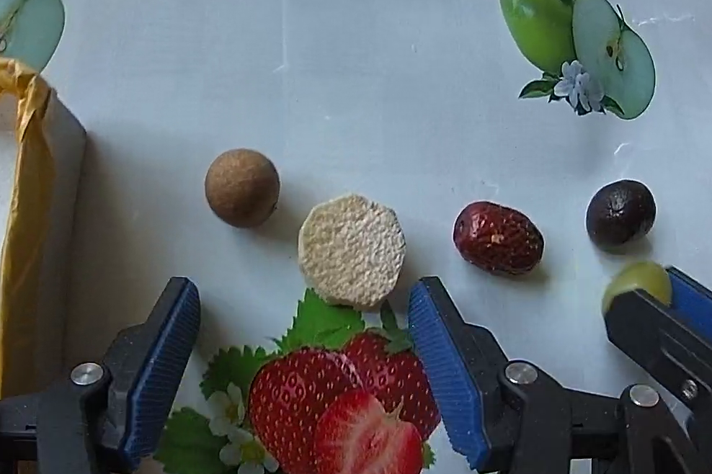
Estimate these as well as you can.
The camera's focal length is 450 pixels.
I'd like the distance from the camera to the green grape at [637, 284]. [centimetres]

approximately 11.2 centimetres

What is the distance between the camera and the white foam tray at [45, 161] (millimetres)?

approximately 104 millimetres

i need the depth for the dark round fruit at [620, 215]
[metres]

approximately 0.121 metres

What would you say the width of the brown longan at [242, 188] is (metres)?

approximately 0.020 metres

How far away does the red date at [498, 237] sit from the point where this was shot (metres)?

approximately 0.119 metres

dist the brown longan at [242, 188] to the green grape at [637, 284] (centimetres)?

approximately 12.9 centimetres

